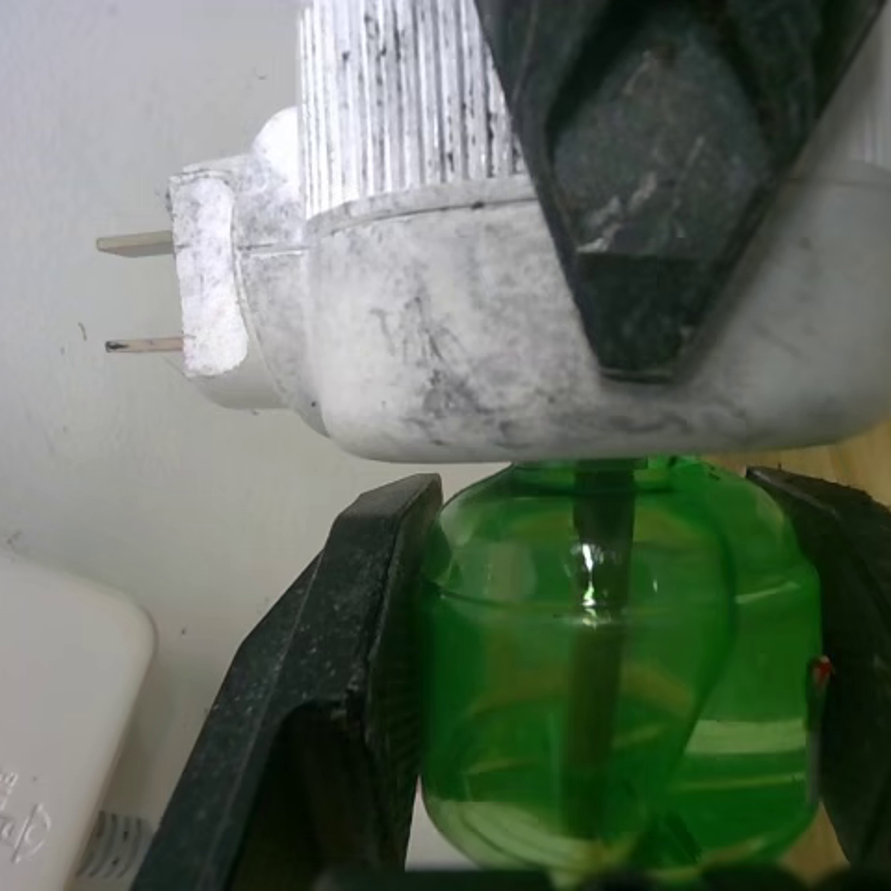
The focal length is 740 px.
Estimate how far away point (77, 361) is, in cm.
19.7
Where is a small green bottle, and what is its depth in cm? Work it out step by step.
Location: (622, 607)
Opposite edges: (427, 669), (810, 669)
Apparent size = 810 − 427 = 383 px
Actual size ≈ 3.6 cm
Distance = focal length × actual size ÷ apparent size = 740 × 3.6 ÷ 383 = 7.0 cm
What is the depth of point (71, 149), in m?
0.22
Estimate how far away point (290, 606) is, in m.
0.07
